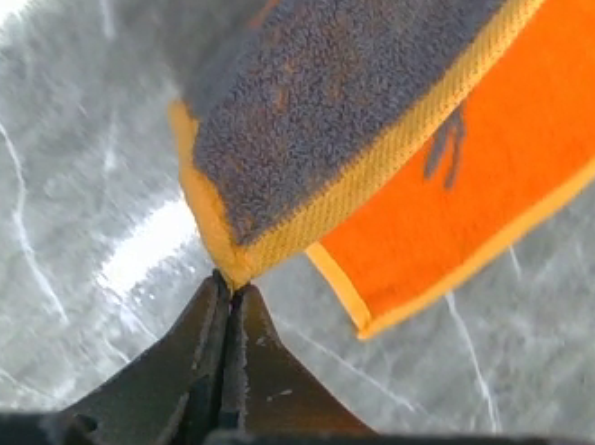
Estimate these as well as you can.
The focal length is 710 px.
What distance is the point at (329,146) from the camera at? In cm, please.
14.2 cm
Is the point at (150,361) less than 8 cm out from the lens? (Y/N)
N
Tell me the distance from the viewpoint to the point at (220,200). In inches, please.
5.4 in
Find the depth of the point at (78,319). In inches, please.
10.0 in
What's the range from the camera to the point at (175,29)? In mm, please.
225 mm
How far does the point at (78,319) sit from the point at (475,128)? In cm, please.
16.0 cm
